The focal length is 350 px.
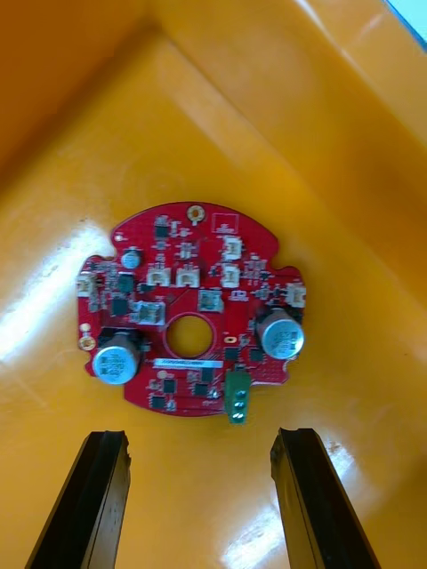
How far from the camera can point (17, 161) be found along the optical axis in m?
0.14

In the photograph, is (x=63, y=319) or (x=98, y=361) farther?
(x=63, y=319)

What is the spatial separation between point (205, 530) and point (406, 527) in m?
0.09

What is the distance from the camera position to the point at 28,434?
0.498 feet

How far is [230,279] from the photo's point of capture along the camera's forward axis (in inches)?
5.23

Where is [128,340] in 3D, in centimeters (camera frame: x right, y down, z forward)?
(-2.9, 2.5, 13.4)

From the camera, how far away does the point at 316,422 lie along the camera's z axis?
156 millimetres

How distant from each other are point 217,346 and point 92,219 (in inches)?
2.93

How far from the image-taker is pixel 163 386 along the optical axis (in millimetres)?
147

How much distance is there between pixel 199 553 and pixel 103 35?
0.22m

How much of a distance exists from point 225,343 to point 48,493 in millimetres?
105

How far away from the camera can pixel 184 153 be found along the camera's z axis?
0.480 feet

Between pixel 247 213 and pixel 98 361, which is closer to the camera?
pixel 98 361

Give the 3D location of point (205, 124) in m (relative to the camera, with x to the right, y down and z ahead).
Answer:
(0.000, -0.064, 0.146)

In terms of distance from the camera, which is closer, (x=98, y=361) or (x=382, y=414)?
(x=98, y=361)

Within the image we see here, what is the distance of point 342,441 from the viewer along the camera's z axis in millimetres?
157

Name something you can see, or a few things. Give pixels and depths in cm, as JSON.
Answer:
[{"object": "green terminal block", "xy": [236, 396], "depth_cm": 13.6}]

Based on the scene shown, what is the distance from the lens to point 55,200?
0.15m
